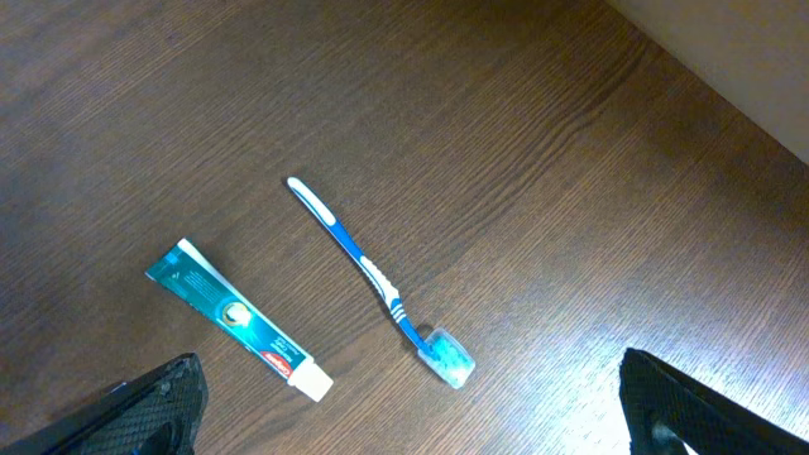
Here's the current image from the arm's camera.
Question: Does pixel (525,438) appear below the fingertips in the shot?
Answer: Yes

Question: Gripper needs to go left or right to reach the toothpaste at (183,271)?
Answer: Left

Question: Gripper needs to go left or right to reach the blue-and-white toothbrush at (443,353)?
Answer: Right

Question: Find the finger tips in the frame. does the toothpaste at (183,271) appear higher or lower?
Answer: Higher

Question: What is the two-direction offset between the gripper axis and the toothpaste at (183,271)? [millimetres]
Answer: 149 mm to the left, then 73 mm down

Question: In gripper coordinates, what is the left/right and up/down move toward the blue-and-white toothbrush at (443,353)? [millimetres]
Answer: 27 mm to the right, then 119 mm down

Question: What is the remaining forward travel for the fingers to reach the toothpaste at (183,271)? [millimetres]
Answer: 168 mm

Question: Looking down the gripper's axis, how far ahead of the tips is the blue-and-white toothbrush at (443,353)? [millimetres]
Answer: 141 mm

